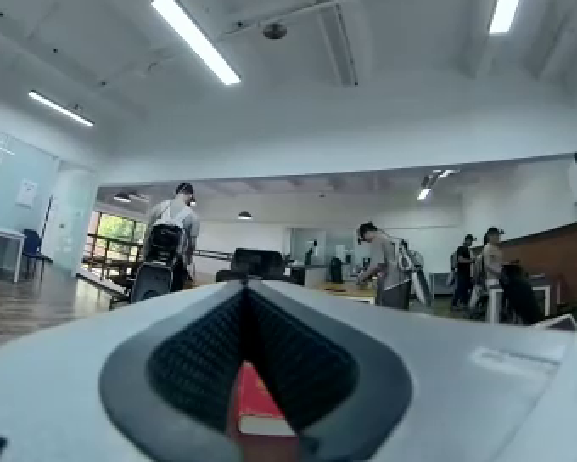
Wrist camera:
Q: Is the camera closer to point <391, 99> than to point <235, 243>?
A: yes
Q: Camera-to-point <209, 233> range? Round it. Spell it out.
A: six hundred fifty-five centimetres
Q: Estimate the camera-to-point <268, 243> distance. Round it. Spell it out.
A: five hundred sixty-two centimetres
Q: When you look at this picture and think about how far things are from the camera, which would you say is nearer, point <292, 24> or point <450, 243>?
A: point <292, 24>
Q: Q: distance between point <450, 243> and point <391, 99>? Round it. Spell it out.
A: four hundred thirty-five centimetres
